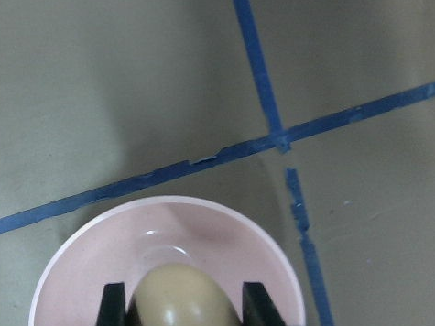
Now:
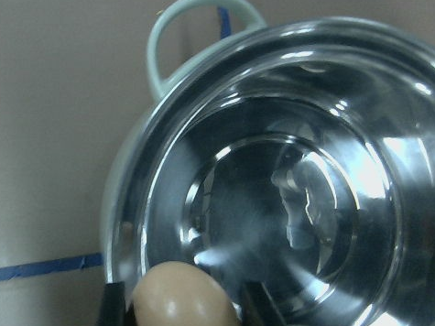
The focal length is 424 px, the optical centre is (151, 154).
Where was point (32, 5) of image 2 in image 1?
out of view
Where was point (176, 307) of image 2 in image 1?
moved
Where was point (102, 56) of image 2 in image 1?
out of view
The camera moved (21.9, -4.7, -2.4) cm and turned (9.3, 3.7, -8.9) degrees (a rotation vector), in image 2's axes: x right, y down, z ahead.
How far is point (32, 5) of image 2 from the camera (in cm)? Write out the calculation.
In image 1: out of view, so can't triangulate
Depth by eye: about 33.9 cm
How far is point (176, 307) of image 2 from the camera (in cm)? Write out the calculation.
In image 1: it moved, so can't triangulate
Depth by eye: about 14.7 cm
